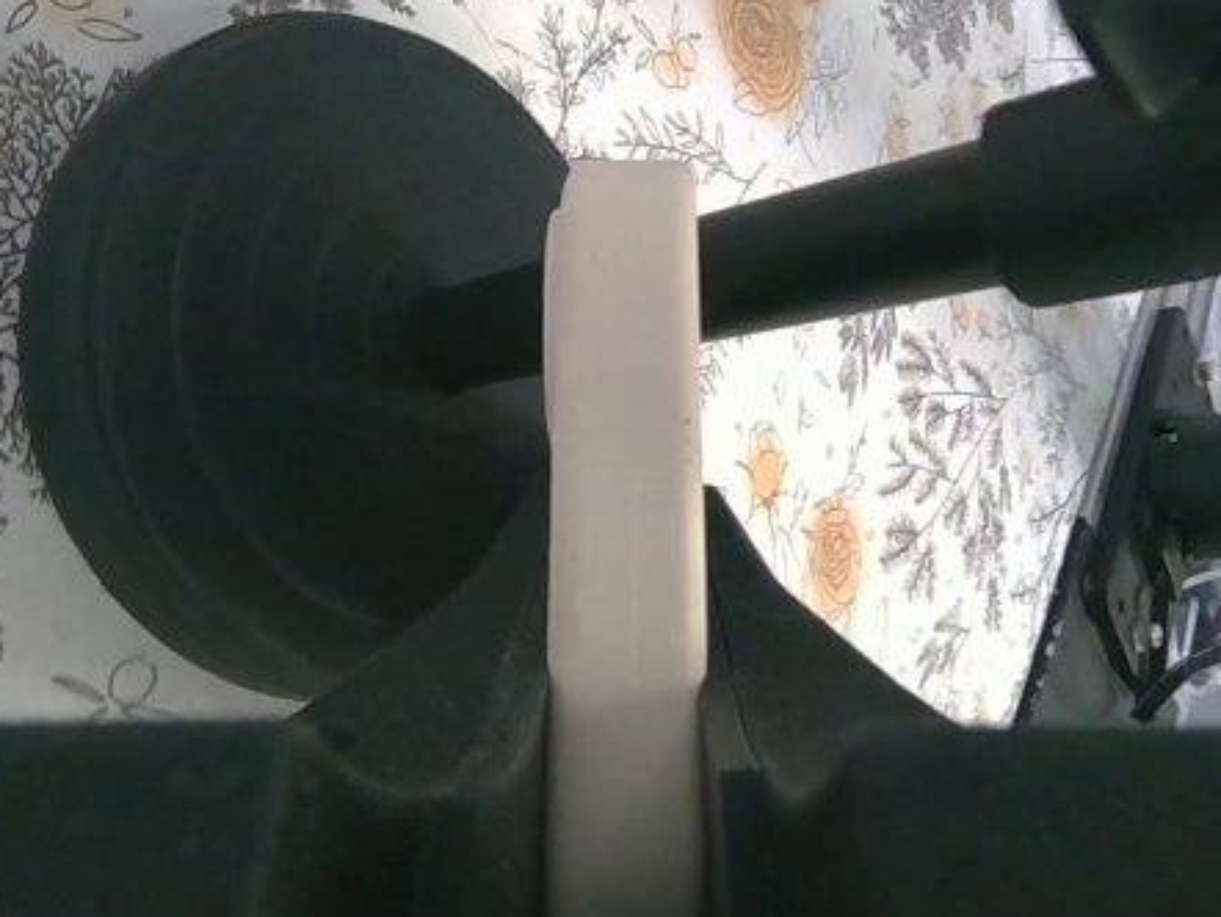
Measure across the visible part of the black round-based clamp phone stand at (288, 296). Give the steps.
Actual size: about 10.0 cm
Edges: (262, 687), (308, 15)
Apparent size = sqrt((308 - 262)^2 + (687 - 15)^2) = 674 px
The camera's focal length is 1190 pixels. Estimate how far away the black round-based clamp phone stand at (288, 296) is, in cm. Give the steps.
Distance = focal length * actual size / apparent size = 1190 * 10.0 / 674 = 17.7 cm
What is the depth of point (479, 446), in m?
0.185
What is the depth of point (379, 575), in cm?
17.1
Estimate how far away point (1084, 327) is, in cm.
49.4
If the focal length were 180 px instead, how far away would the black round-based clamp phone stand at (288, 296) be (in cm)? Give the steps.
Distance = focal length * actual size / apparent size = 180 * 10.0 / 674 = 2.7 cm
